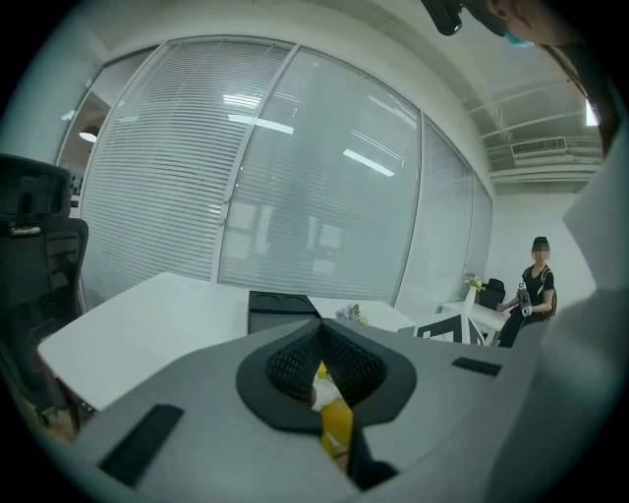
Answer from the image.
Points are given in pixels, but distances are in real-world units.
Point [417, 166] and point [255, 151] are 102.2 cm apart.
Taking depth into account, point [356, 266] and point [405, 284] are 45.3 cm apart.
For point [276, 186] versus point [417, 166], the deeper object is point [417, 166].
